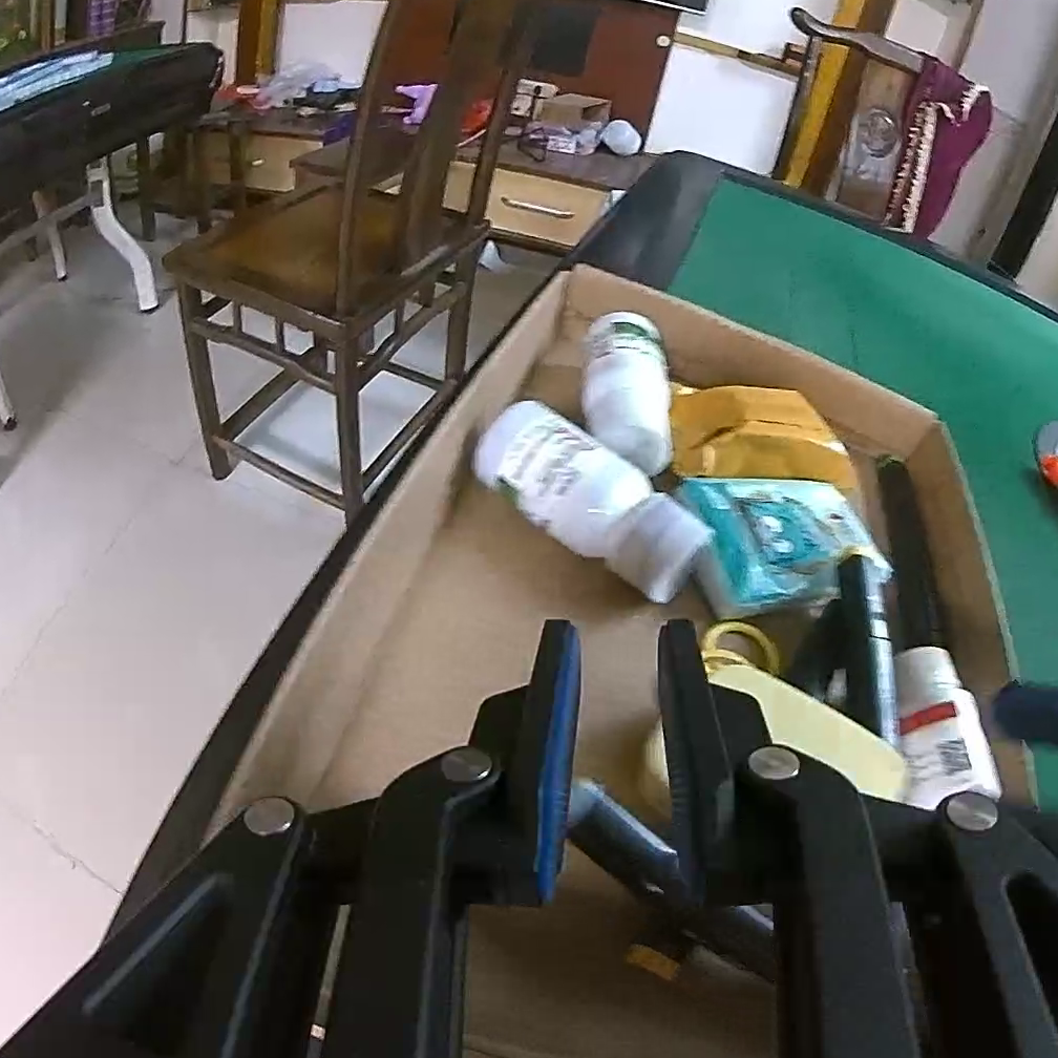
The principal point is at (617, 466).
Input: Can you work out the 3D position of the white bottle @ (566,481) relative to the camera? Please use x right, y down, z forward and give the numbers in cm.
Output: -1.7, 0.4, 20.6
